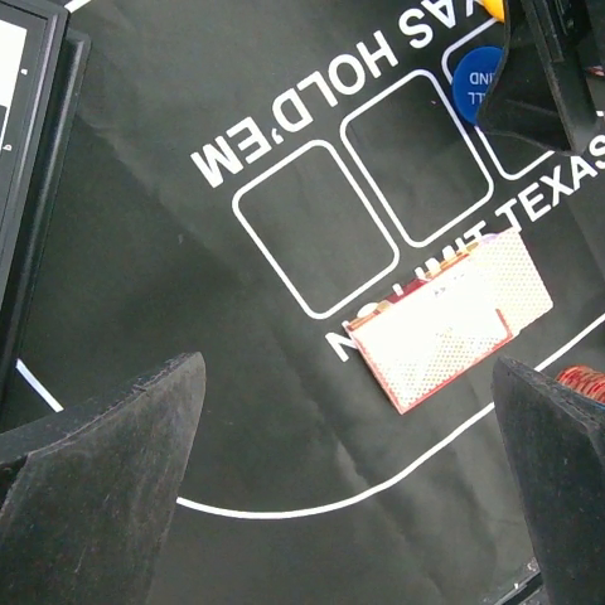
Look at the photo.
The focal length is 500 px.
Q1. Looking at the image, how far left or right of the fingertips is the blue button?
A1. 7.9 centimetres to the right

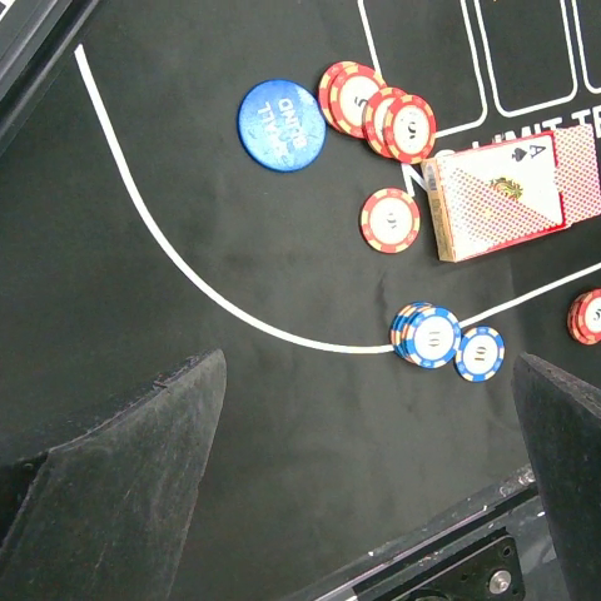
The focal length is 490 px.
Q2. Looking at the image, how far left or right of the fingertips is the blue disc located at x=281, y=122?
A2. 5.0 centimetres to the left

